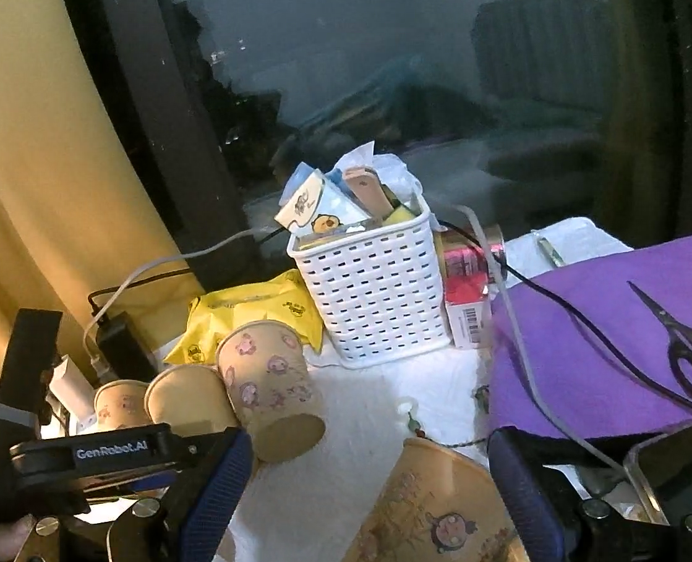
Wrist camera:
Please report the distance between the lens and the white perforated basket @ (376, 295). Tell me briefly. -> 27.5cm.
Find the yellow bag. Give the pixel, then the depth in centimeters. -> (246, 310), 31.4cm
Quick one: depth of the spot at (204, 124)? Tell me briefly. -> It's 34.0cm away.
Which is closest to the camera between the purple cloth and the spot at (149, 523)? Tell me briefly. -> The nearer one is the spot at (149, 523).
Work out how far the upside-down printed cup @ (425, 541) is from the camera's viewpoint. Tell me briefly. -> I'd say 12.3cm.
